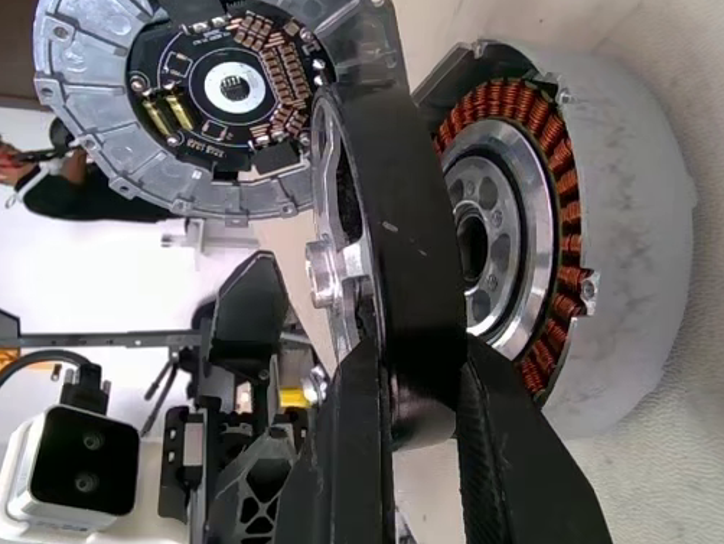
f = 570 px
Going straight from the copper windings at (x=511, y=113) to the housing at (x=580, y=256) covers 1.7 inches.
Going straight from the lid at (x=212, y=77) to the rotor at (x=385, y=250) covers 3.6 inches.
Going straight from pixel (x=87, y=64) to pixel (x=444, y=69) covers 3.4 inches.
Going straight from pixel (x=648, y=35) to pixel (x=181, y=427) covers 8.0 inches.
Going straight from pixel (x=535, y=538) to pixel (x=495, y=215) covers 3.4 inches.
